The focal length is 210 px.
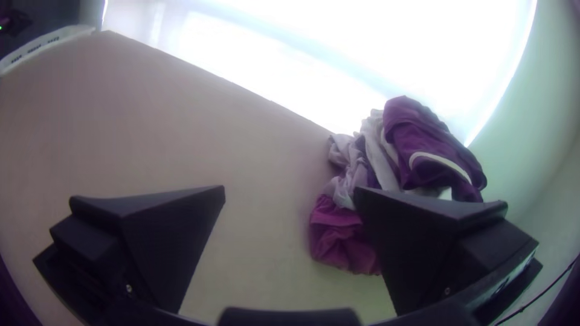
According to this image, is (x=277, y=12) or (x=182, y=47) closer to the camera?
(x=277, y=12)

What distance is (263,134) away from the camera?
0.425 metres

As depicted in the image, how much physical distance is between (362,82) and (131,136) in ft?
2.039

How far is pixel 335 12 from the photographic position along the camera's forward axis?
1.727 ft

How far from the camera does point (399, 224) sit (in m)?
0.065

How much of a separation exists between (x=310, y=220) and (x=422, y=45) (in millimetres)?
583

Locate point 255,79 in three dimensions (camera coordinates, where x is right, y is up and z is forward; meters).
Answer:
(-0.120, 0.204, 0.693)

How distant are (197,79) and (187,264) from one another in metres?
0.517

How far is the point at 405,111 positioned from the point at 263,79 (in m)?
0.496

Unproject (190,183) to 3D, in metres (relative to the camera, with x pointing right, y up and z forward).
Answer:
(-0.141, -0.064, 0.263)

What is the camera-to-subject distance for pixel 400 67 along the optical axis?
1.803 feet

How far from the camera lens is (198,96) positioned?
435 millimetres

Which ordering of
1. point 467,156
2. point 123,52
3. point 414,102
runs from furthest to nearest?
point 123,52 → point 414,102 → point 467,156

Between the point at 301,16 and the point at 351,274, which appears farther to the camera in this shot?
the point at 301,16

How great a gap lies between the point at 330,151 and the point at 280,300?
0.323 m

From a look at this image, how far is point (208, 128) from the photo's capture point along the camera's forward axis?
369 mm

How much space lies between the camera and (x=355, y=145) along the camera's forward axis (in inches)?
16.79

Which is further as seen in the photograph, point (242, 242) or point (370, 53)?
point (370, 53)

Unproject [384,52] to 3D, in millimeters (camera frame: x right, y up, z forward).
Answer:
(283, 261, 543)

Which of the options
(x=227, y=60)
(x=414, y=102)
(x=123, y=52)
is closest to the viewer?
(x=414, y=102)

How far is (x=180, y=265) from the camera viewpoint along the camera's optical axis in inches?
2.39

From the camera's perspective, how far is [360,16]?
0.509 meters

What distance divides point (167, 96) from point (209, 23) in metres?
0.404
